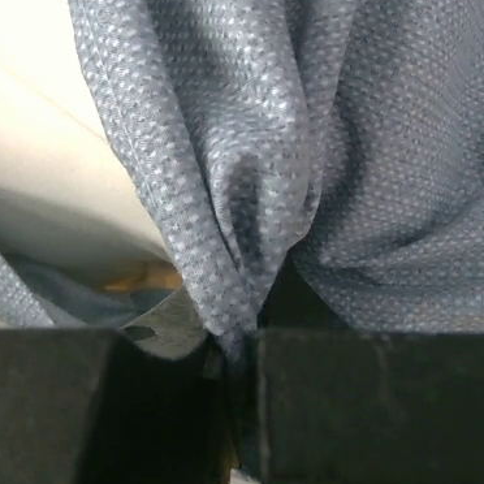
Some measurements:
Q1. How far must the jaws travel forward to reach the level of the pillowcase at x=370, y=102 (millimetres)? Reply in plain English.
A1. Looks like 16 mm.

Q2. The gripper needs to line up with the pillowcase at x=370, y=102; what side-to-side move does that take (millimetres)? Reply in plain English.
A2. Probably 29 mm to the right.

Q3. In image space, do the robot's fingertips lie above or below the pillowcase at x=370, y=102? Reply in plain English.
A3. The robot's fingertips appear below the pillowcase at x=370, y=102 in the picture.

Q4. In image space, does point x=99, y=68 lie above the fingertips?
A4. Yes.

